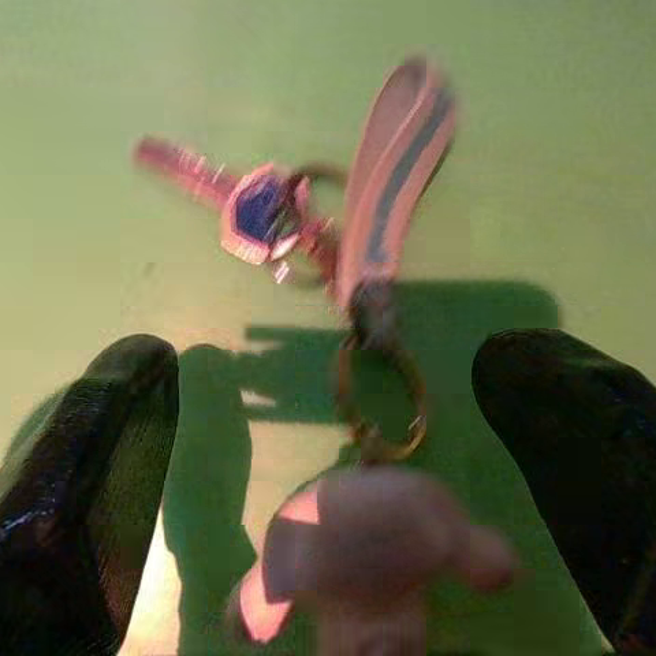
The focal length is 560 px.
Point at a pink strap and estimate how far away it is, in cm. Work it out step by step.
Location: (409, 129)
Edge pixels: (339, 304), (433, 69)
Span in pixels = sqrt((433 - 339)^2 + (304 - 69)^2) = 253 px
Real span ≈ 5.5 cm
Depth = focal length * real span / span in pixels = 560 * 5.5 / 253 = 12.2 cm
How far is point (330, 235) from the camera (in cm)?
11.9
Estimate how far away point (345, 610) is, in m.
0.085
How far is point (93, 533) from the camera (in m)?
0.062
